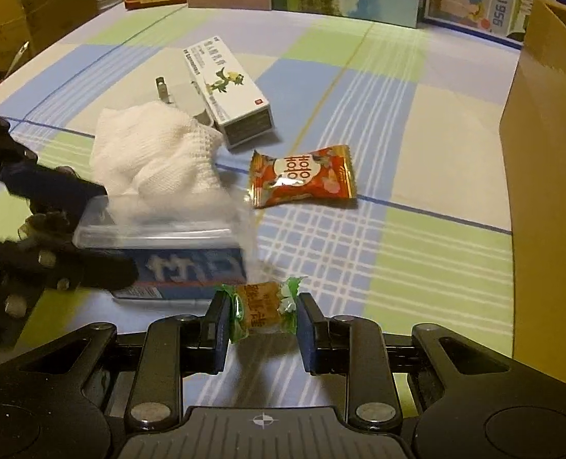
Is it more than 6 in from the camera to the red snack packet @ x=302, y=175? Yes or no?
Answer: yes
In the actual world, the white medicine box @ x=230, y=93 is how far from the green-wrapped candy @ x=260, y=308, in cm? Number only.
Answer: 18.2
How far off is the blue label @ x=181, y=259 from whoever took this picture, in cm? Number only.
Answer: 14.2
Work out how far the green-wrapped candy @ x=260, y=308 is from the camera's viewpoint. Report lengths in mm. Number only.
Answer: 143
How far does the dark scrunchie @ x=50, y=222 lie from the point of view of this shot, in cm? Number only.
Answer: 18.4
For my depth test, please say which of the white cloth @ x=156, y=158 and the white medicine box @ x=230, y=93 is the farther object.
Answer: white medicine box
